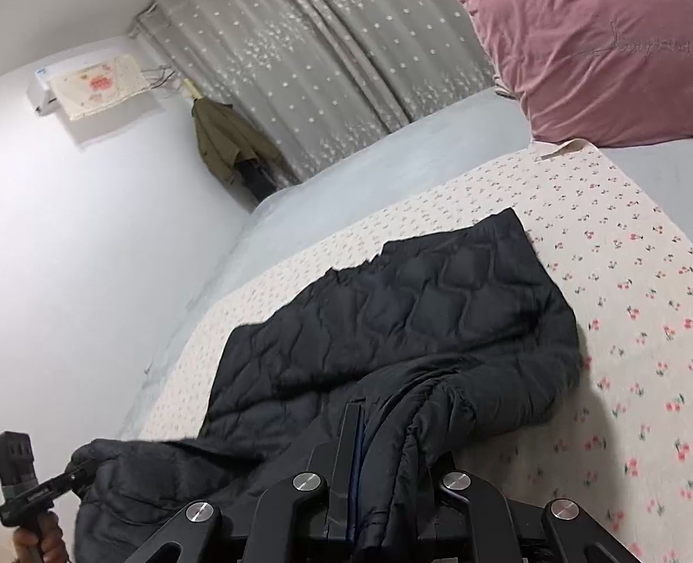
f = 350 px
Check whether the camera can see a hanging olive coat. True or false?
=> true
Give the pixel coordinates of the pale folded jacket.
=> This photo doesn't show any pale folded jacket.
Does this frame include the floral sheet? True or false?
=> true
hey which is further back, the spot at (651, 254) or the spot at (582, 233)
Reply in plain English.
=> The farther one is the spot at (582, 233).
What is the depth value of the spot at (656, 203)? Reply in plain English.
=> Estimated at 33.4 cm.
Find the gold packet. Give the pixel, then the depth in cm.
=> I don't see a gold packet.
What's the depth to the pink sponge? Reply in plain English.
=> The camera can't see the pink sponge from here.
